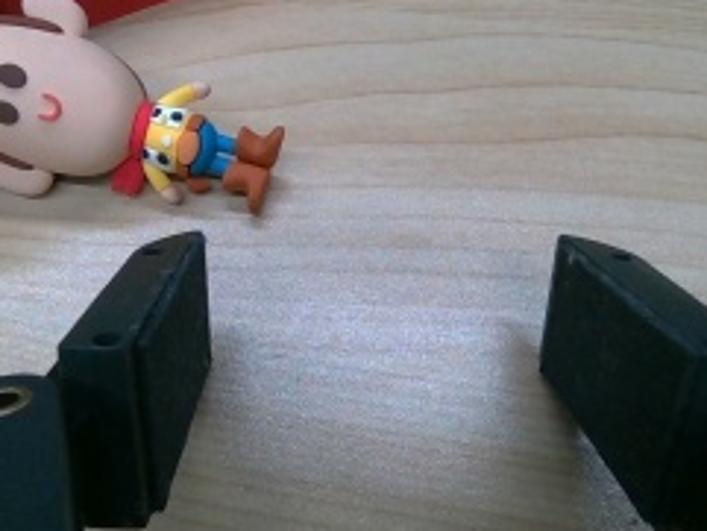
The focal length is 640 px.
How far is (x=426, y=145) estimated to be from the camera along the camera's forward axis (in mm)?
130

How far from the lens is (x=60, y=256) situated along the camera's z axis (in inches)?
4.47

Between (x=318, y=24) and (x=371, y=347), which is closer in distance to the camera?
(x=371, y=347)

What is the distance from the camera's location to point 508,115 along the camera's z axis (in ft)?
0.443

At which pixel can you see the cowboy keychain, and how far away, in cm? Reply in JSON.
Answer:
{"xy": [48, 86], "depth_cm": 10.3}

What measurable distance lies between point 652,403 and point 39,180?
106 mm

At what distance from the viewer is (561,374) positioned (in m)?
0.095

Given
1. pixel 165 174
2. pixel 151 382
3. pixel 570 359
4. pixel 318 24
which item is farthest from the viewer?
pixel 318 24

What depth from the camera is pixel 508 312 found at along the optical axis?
4.43 inches

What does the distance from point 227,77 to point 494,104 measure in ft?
0.189

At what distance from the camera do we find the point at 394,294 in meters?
0.113

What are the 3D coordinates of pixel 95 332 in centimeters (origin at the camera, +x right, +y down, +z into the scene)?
(-2.7, 0.7, 6.6)

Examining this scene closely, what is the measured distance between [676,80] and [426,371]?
90mm

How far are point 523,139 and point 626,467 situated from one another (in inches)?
2.94

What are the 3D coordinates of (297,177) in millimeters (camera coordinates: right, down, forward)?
(-11, -17, 125)

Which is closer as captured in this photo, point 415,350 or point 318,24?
point 415,350

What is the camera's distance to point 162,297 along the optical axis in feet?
0.247

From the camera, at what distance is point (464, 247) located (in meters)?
0.119
